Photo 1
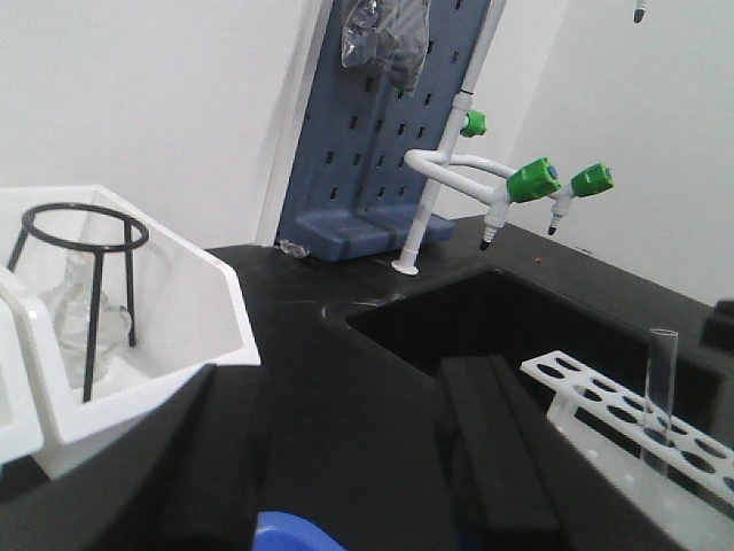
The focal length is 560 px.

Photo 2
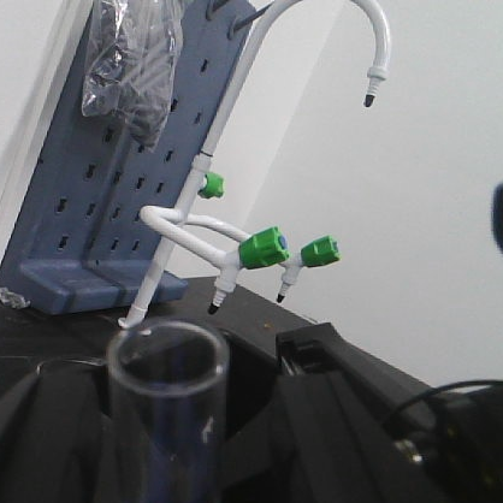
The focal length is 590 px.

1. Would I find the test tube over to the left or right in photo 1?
Right
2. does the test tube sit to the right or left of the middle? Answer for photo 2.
Left
